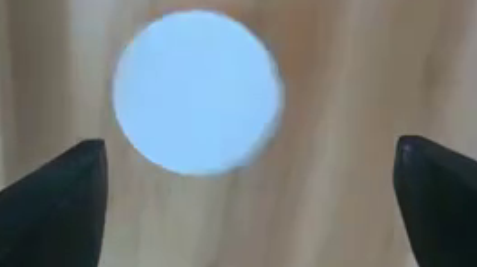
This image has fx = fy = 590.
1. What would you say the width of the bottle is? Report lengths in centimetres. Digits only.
4.7
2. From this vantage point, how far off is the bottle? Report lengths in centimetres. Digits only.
15.8
